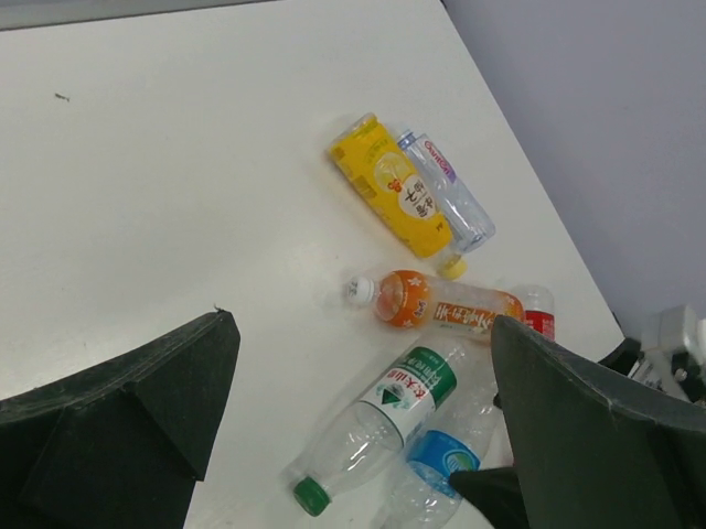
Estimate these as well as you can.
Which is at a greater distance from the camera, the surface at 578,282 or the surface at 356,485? surface at 578,282
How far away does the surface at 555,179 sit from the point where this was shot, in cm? 75.5
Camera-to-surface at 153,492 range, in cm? 9.8
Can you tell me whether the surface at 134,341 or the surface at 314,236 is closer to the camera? surface at 134,341
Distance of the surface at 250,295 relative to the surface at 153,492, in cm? 38.6
